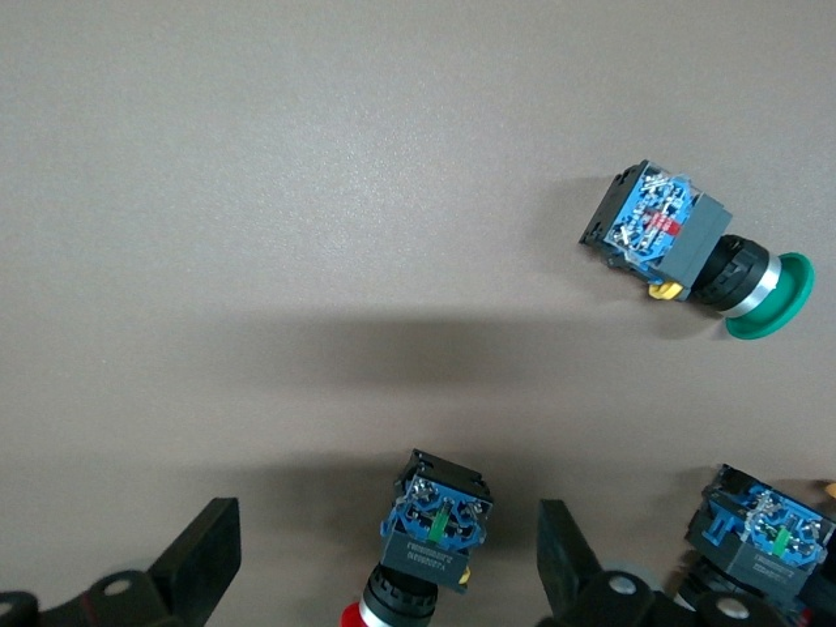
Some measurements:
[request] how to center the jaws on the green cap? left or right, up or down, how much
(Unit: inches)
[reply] I'd say 5.8 in to the right and 2.6 in up.
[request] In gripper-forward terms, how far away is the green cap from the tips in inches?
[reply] Approx. 1.2 in.
